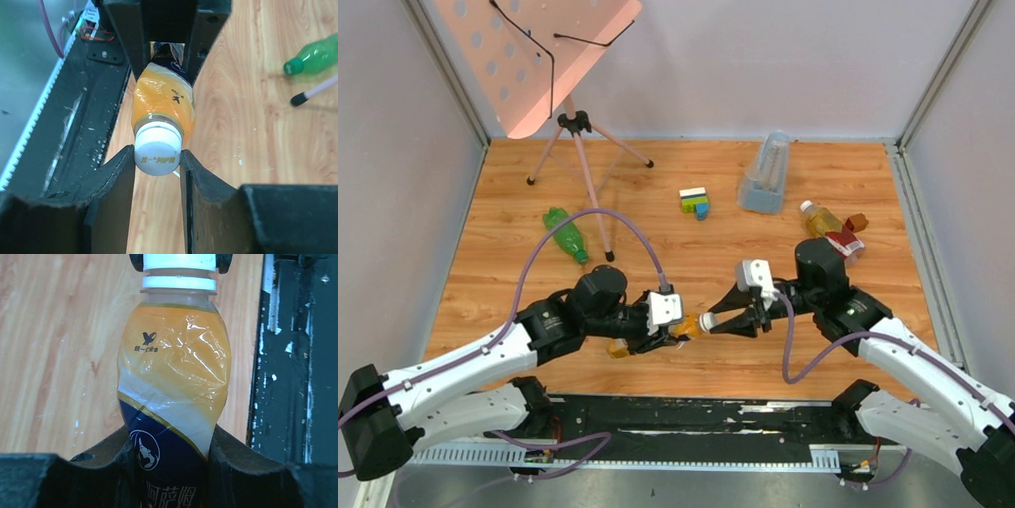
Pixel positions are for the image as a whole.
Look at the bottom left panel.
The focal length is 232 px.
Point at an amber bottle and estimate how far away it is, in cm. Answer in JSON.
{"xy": [174, 372], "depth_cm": 7.7}
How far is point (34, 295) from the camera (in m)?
0.330
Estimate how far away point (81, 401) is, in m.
0.298
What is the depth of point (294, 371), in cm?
28.7
